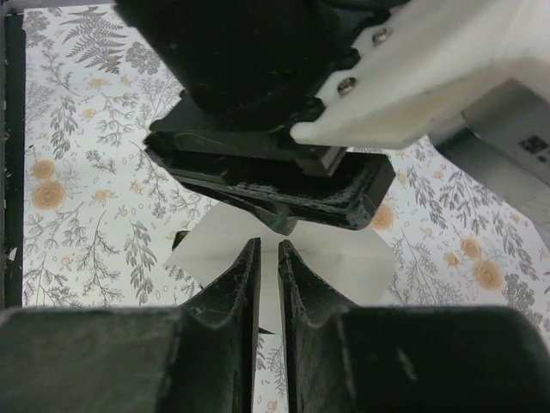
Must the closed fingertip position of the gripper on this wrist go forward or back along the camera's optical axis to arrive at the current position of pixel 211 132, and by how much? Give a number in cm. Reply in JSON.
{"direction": "back", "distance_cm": 4.4}

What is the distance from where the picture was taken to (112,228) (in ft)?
1.427

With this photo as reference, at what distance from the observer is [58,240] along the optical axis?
0.421 meters

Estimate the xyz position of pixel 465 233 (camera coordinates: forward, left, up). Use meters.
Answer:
(0.487, -0.279, -0.038)

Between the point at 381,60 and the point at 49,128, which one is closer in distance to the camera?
the point at 381,60

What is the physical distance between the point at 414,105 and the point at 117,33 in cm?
62.9

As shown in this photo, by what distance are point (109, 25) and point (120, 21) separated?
0.83 inches

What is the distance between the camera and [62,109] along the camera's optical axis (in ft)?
1.617

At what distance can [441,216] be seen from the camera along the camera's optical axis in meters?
0.494

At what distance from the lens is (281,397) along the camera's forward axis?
0.382 metres

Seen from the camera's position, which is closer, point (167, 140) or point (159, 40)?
point (159, 40)

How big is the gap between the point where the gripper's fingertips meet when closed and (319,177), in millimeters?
56

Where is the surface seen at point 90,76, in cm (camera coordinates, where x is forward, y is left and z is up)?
(52.1, 28.6, 20.5)

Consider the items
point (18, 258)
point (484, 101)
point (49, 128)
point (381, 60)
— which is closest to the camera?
point (484, 101)

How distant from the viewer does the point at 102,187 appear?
45.4 cm

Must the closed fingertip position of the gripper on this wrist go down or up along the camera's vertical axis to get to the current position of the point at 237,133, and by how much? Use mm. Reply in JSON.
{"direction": "up", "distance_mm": 39}

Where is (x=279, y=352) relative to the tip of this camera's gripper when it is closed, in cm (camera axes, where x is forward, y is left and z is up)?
(25.2, -0.9, -15.5)

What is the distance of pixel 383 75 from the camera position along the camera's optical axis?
79 mm

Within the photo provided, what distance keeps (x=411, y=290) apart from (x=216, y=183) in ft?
1.305

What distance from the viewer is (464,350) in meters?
0.031

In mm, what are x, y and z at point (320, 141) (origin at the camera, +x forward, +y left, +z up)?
(85, -12, 17)

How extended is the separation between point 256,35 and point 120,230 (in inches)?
15.84

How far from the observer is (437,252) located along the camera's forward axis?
1.546ft

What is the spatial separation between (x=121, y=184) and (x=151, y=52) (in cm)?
24.3

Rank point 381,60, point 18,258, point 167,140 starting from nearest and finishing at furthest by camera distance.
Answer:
1. point 381,60
2. point 167,140
3. point 18,258

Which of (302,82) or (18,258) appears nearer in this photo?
(302,82)

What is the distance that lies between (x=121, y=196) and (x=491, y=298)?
521mm
